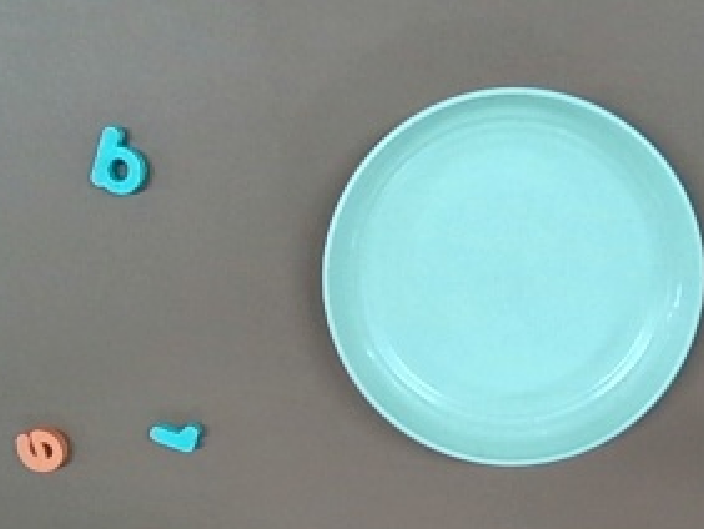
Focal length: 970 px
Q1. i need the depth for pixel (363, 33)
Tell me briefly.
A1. About 513 mm from the camera.

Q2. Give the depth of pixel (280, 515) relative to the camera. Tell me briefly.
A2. Around 565 mm.

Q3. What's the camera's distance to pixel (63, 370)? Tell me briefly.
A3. Looks like 566 mm.

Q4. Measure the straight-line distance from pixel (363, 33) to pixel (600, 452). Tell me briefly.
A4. Looks like 260 mm.

